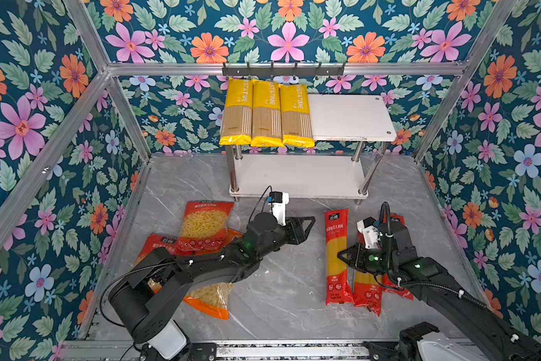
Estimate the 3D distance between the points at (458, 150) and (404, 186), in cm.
22.0
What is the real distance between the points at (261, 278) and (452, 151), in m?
0.829
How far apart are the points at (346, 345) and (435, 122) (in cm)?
86.6
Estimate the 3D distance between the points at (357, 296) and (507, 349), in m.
0.426
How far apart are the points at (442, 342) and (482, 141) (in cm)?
63.2
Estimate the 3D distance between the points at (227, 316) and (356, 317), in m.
0.370
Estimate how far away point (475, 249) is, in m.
0.951
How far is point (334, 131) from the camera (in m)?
0.810
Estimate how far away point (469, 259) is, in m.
0.977
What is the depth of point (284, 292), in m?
0.872
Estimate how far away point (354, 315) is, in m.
0.828
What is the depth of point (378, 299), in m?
0.828
